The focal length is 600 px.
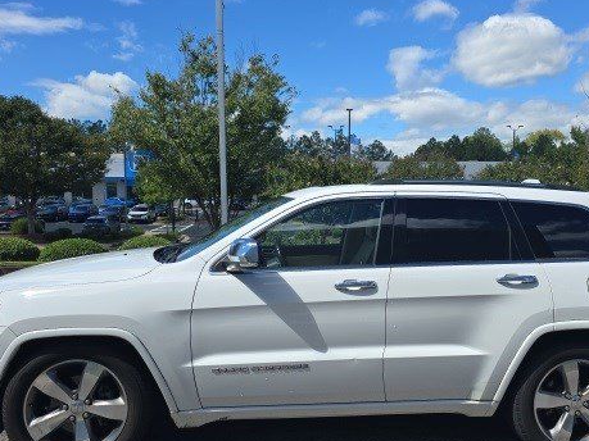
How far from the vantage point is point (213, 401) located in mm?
3569

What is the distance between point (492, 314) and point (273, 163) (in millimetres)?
14089

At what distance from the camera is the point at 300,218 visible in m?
3.80

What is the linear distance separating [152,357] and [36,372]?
26.6 inches

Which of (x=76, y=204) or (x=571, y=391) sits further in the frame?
(x=76, y=204)

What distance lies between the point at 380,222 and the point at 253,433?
1.73 metres

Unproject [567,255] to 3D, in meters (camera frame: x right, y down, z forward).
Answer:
(1.71, 0.22, 3.68)

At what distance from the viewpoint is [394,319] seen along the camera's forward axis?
3530 mm

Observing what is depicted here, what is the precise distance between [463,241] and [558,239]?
61 cm

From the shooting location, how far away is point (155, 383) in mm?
3690

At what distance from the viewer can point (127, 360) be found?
11.8ft

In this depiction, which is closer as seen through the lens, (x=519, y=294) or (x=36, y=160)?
(x=519, y=294)

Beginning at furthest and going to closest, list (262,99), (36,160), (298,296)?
(36,160) → (262,99) → (298,296)

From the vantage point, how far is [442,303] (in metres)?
3.55

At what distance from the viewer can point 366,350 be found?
11.6ft

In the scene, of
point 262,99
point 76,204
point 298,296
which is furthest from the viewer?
point 76,204

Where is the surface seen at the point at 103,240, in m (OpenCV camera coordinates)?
(-9.90, 1.05, 31.87)

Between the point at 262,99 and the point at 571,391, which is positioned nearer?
the point at 571,391

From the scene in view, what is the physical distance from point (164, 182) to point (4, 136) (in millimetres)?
17072

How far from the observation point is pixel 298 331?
3.53m

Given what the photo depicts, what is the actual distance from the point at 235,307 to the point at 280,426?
127 centimetres

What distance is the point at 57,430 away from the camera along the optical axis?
363 centimetres

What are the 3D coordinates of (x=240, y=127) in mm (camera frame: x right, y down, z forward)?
(-1395, -2423, 15949)
